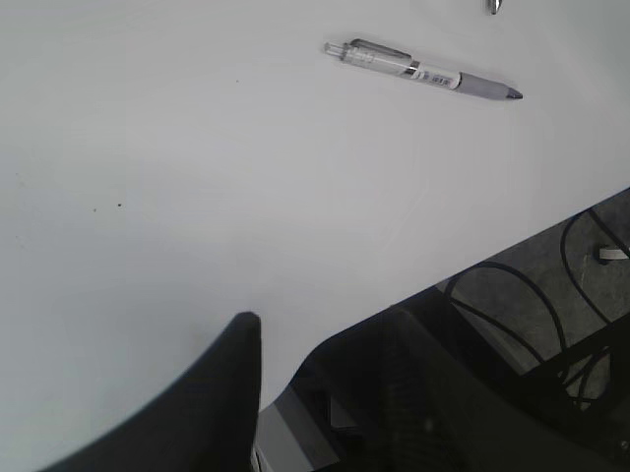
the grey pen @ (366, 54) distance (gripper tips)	22.8 centimetres
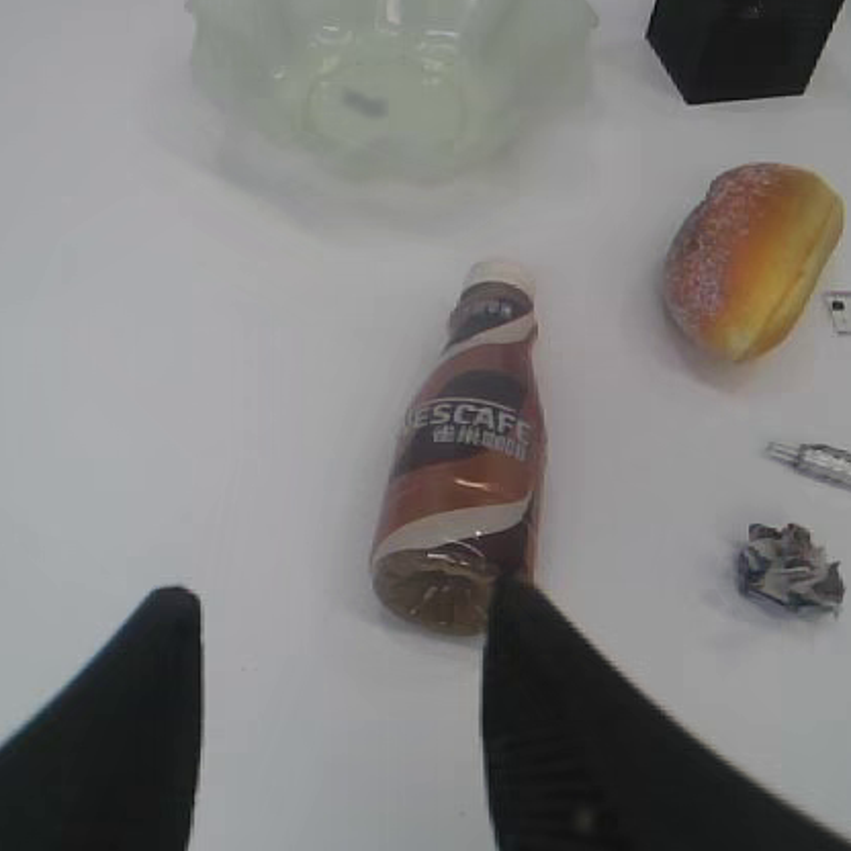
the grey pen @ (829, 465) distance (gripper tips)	36.1 centimetres
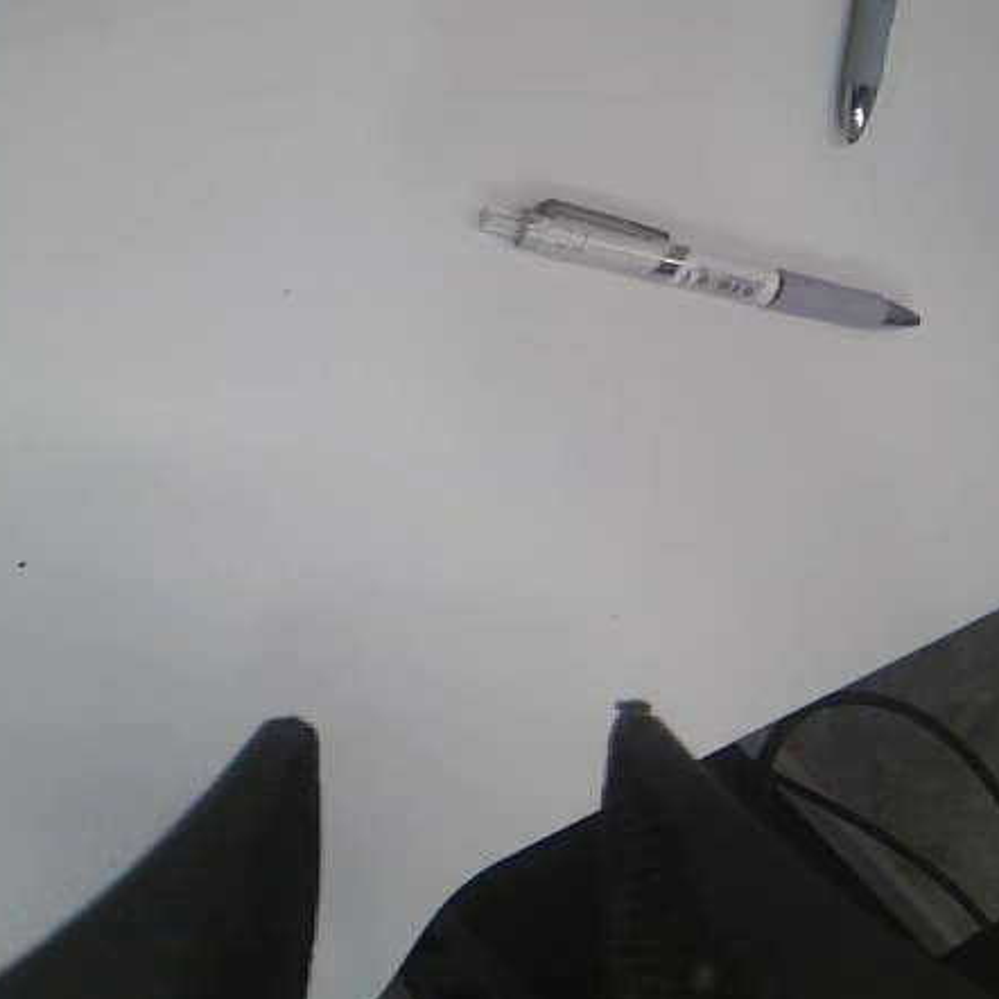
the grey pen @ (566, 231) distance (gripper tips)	22.5 centimetres
